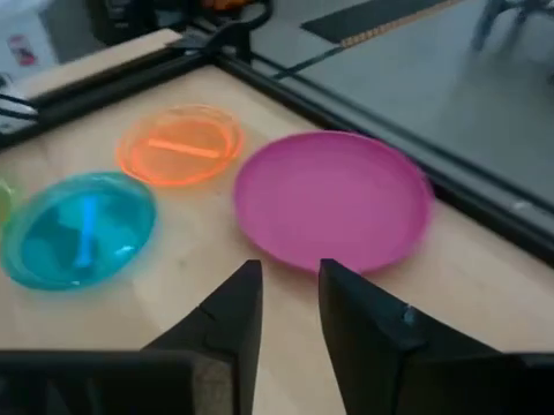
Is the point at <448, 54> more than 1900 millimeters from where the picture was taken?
Yep.
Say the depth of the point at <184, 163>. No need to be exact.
About 45 centimeters.
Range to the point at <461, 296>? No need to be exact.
About 33 centimeters.
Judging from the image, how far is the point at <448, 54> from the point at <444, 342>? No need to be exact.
About 282 centimeters.
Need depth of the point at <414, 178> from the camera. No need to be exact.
About 40 centimeters.
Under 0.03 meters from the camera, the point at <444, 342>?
Nope.
